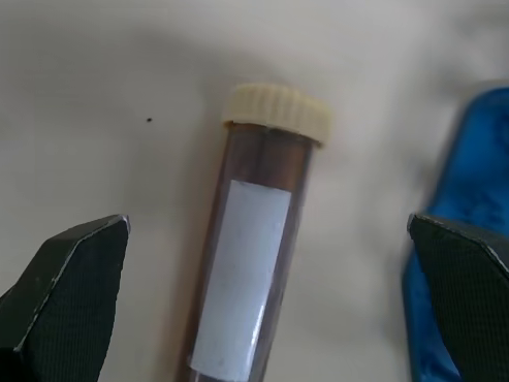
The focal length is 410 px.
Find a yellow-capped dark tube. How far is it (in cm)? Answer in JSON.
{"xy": [276, 123], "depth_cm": 12.8}
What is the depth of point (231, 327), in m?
0.127
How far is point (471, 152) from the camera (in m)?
0.159
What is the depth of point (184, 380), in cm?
13.4
